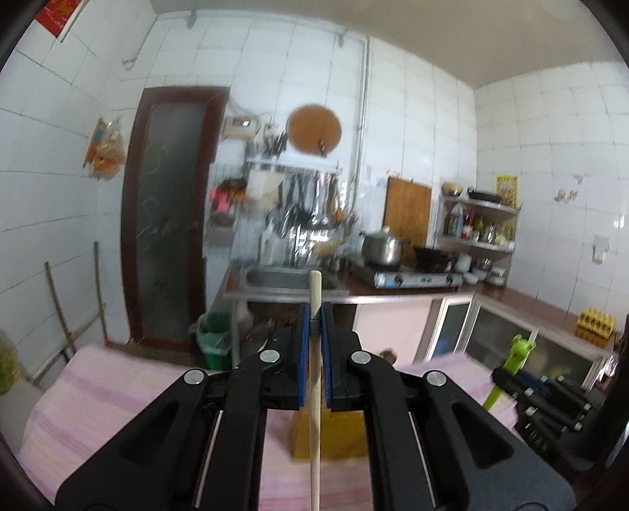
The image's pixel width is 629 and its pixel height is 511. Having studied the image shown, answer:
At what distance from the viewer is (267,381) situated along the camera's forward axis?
7.0cm

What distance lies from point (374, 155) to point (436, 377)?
1.741m

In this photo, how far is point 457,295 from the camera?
1.300 metres

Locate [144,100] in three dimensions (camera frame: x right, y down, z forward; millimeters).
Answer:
(-1161, -1027, 1115)

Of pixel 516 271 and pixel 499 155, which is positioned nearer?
pixel 516 271

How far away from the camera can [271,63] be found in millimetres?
1294

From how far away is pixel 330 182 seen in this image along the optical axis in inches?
59.50

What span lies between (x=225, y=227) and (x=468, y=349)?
5.851ft

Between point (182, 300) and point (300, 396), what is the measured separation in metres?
1.680

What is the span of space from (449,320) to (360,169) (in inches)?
45.91

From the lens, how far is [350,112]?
150.2cm

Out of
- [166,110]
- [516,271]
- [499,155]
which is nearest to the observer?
[166,110]

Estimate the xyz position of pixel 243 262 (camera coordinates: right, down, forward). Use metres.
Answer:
(-0.435, 0.073, 1.445)

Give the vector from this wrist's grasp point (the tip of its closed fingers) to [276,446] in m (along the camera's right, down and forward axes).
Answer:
(-0.060, 0.277, 0.159)

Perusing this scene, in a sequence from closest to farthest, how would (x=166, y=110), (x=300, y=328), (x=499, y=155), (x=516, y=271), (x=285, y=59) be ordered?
1. (x=300, y=328)
2. (x=166, y=110)
3. (x=285, y=59)
4. (x=516, y=271)
5. (x=499, y=155)

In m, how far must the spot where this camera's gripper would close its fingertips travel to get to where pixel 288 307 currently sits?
1.000

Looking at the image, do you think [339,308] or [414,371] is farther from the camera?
[339,308]

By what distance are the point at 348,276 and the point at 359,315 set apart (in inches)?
12.71

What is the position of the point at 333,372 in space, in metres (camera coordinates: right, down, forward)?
(0.007, 0.041, 0.074)

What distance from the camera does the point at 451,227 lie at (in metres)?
1.739

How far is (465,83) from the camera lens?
5.618 ft

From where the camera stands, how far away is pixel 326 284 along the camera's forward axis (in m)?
1.218

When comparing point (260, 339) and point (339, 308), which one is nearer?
point (339, 308)

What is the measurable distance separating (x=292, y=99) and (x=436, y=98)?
1.330 metres

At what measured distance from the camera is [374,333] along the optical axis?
1.217m

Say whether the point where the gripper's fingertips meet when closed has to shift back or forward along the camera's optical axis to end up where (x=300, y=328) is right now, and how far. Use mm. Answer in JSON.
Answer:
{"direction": "back", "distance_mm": 33}

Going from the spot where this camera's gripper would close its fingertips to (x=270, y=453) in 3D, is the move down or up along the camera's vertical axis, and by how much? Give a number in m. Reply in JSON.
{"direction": "down", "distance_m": 0.280}
